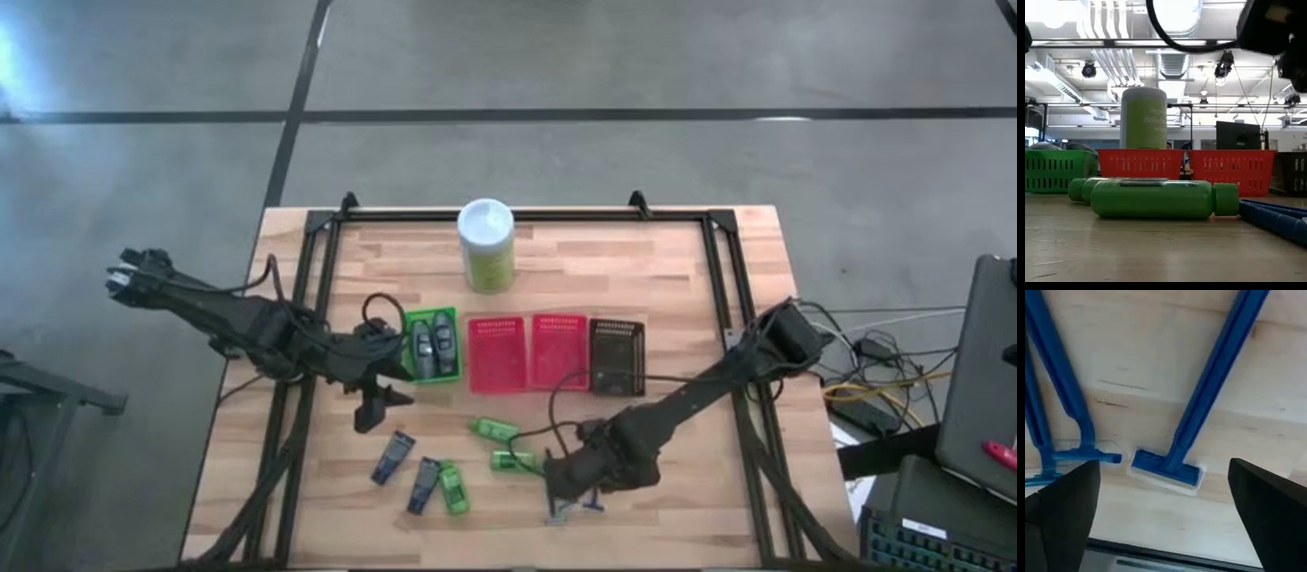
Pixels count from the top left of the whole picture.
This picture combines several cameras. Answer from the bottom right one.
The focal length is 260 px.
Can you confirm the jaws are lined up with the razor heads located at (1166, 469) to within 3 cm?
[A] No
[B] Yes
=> B
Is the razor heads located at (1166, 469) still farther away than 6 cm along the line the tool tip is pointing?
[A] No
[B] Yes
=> A
